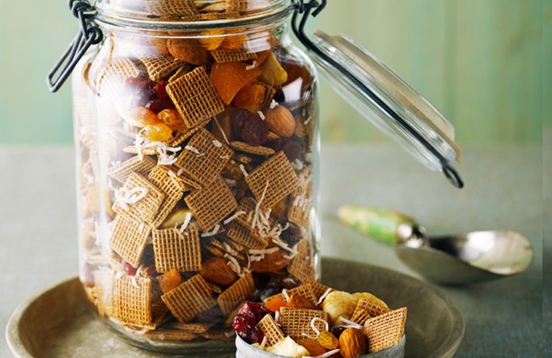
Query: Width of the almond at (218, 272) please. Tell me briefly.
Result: The width of the almond at (218, 272) is 13 mm.
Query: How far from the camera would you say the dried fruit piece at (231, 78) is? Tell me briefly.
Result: Measured from the camera, the dried fruit piece at (231, 78) is 624 mm away.
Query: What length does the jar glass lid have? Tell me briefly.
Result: The length of the jar glass lid is about 103 mm.
